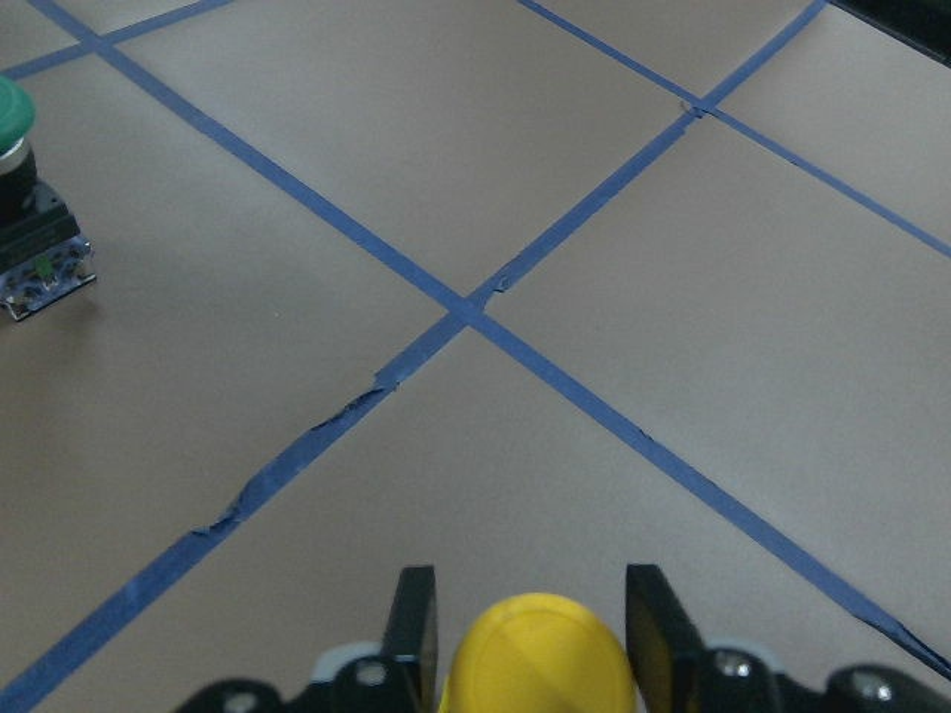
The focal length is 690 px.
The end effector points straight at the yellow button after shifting 0.0 cm right and 0.2 cm down.
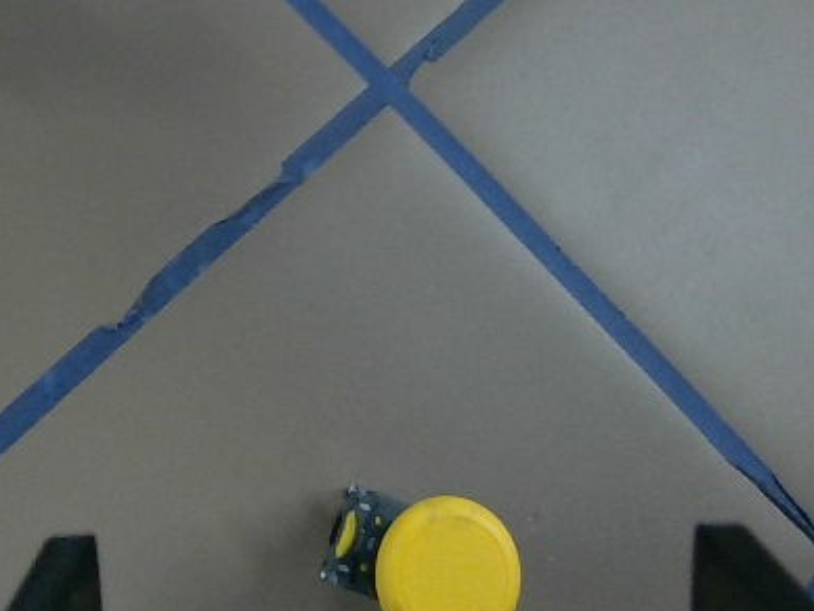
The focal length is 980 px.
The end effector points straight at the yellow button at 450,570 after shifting 2.2 cm right and 4.6 cm down.
